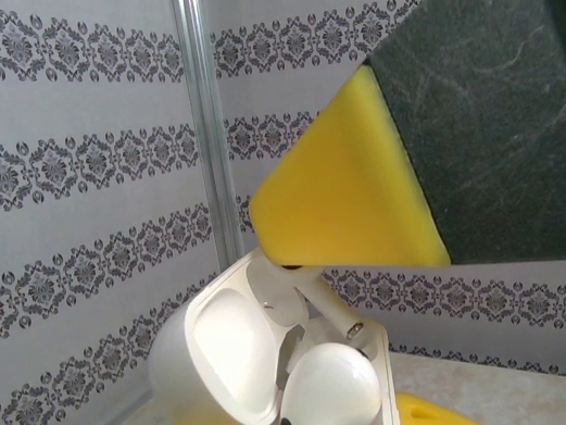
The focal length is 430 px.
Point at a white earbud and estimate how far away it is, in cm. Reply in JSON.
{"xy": [331, 398], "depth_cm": 6.4}
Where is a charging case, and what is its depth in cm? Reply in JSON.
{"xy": [216, 350], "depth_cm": 6.5}
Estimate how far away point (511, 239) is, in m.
0.070
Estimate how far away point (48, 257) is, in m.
0.515
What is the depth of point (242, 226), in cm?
79.9
